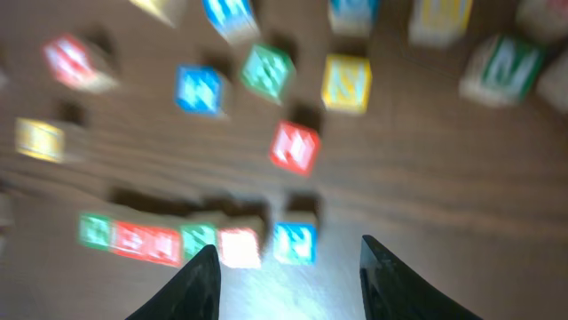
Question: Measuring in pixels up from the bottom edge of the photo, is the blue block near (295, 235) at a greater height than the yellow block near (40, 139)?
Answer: No

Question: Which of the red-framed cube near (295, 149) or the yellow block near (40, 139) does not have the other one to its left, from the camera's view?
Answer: The yellow block

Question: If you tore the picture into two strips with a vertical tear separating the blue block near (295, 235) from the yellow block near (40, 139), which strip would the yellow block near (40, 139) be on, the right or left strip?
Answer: Left

